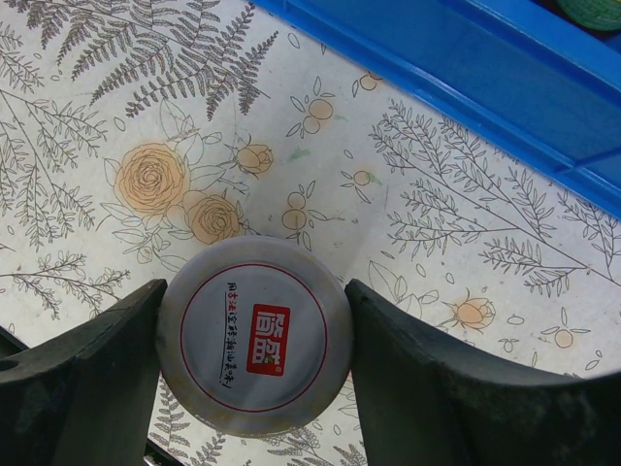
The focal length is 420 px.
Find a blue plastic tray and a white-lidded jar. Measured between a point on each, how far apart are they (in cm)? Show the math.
Blue plastic tray: pixel (491, 58), depth ~ 16.7 cm
White-lidded jar: pixel (254, 327), depth ~ 12.3 cm
Gap in the image plane ~ 13.7 cm
Depth gap = 16.7 - 12.3 = 4.4 cm
Straight-line distance = sqrt(gap in the image plane**2 + depth gap**2) = sqrt(13.7**2 + 4.4**2) = 14.4 cm
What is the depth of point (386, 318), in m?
0.102
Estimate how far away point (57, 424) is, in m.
0.069
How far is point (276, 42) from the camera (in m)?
0.229
